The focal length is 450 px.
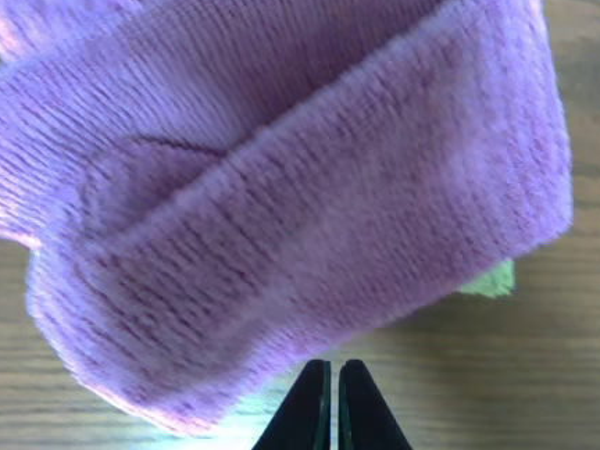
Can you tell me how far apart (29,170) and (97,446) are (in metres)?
0.115

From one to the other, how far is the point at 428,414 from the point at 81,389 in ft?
0.435

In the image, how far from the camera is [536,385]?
0.178 meters

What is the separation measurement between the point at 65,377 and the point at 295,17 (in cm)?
15.1

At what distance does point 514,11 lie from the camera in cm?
10.7

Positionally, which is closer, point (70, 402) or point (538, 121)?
point (538, 121)

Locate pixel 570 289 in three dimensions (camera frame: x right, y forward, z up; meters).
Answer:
(0.114, 0.181, -0.027)

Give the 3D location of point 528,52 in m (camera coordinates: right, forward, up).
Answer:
(0.059, 0.112, 0.045)

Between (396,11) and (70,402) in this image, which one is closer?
(396,11)

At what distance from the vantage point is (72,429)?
17.2 centimetres

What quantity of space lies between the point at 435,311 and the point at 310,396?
11.7 cm

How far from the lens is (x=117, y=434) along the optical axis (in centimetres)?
17.2

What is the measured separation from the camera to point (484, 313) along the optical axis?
0.589ft

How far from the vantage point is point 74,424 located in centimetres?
17.2

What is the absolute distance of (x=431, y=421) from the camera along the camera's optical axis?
0.176 m

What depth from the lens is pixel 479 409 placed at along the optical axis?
0.176m

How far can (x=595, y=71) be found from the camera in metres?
0.189

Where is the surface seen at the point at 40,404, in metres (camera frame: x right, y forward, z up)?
(-0.095, 0.172, -0.066)

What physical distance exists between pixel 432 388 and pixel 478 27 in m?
0.134

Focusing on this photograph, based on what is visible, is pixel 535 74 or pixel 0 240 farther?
pixel 0 240

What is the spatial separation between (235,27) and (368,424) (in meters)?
0.091
